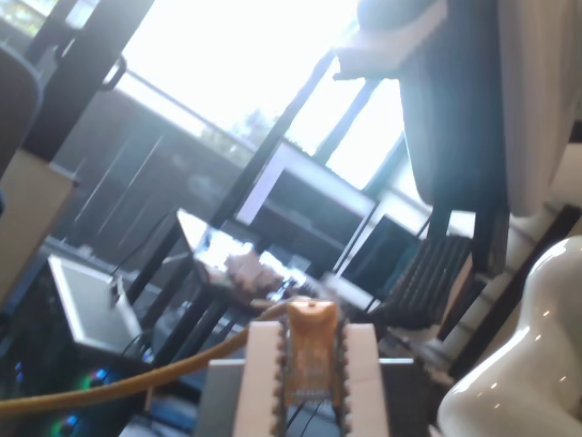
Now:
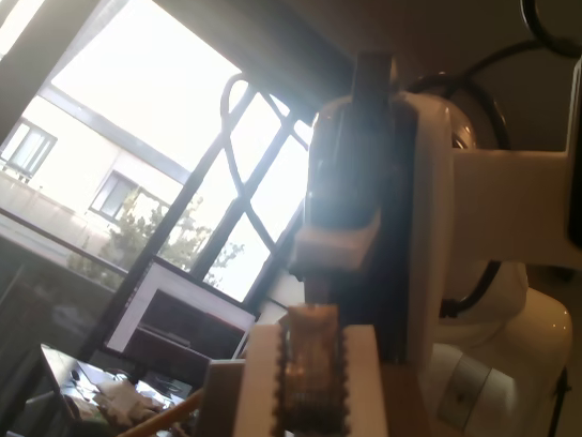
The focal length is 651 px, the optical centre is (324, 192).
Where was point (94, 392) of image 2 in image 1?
[223, 259]
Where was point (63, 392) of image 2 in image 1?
[195, 256]
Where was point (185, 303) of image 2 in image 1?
[309, 185]
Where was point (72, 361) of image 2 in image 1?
[204, 228]
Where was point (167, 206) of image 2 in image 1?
[296, 88]
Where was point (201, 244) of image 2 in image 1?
[326, 130]
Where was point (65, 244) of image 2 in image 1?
[199, 117]
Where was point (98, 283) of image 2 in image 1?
[228, 157]
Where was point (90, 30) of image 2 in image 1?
out of view
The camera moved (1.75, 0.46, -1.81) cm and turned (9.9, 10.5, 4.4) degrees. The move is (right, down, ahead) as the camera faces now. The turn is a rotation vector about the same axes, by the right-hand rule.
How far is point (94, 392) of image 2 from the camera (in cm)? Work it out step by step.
Same point in image 1: (223, 259)
Lens distortion: small
Without the rotation = (223, 259) rotated by (-9.9, -10.5, -4.4) degrees = (100, 395)
Shift in x = 100 - 94 = 6 px, too small to triangulate
Estimated depth ≈ 180.7 cm
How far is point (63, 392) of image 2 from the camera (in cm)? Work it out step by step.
Same point in image 1: (195, 256)
Lens distortion: small
Without the rotation = (195, 256) rotated by (-9.9, -10.5, -4.4) degrees = (68, 396)
Shift in x = 68 - 63 = 5 px, too small to triangulate
Estimated depth ≈ 170.3 cm
